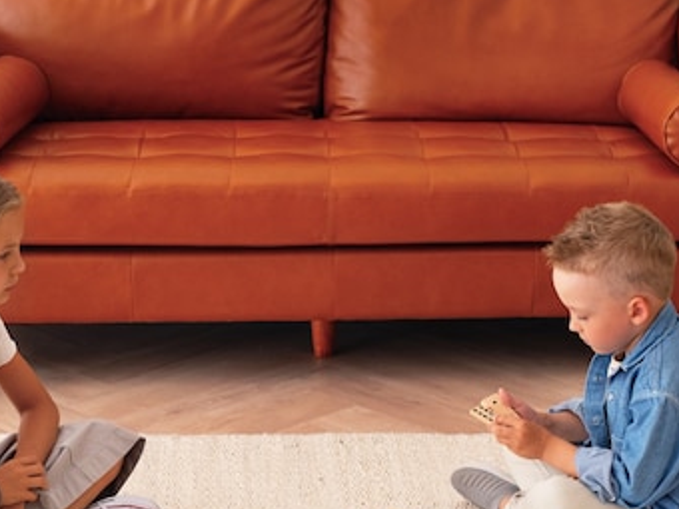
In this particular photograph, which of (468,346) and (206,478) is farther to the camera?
(468,346)

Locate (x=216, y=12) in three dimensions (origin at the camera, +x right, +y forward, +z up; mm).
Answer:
(-281, 3924, 552)

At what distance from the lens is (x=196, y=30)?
3.91 m

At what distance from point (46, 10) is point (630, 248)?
1.83 meters

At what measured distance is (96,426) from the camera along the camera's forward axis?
9.09 feet

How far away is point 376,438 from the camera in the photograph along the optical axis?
3186 millimetres

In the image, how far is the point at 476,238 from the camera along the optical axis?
11.4ft

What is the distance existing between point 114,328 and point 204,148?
0.53 meters

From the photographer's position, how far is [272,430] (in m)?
3.28

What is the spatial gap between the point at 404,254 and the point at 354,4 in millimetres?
753

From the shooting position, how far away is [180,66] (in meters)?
3.91

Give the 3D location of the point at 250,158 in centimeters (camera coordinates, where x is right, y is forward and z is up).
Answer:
(-18, 355, 20)

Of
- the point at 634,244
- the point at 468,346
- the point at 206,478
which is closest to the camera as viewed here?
the point at 634,244

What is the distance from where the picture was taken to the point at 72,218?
3.41 meters

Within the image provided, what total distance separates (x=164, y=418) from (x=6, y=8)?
1122 millimetres

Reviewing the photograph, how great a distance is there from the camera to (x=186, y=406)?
341 cm

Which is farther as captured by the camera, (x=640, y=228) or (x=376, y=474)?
(x=376, y=474)

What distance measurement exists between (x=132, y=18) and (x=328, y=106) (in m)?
0.50

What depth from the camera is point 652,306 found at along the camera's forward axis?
2.56 m

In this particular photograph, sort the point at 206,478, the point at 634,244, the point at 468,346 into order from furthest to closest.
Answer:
the point at 468,346 → the point at 206,478 → the point at 634,244

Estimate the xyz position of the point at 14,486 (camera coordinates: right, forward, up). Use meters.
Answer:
(-0.50, 2.59, -0.35)

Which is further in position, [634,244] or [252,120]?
[252,120]

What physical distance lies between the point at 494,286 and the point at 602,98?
0.64 metres
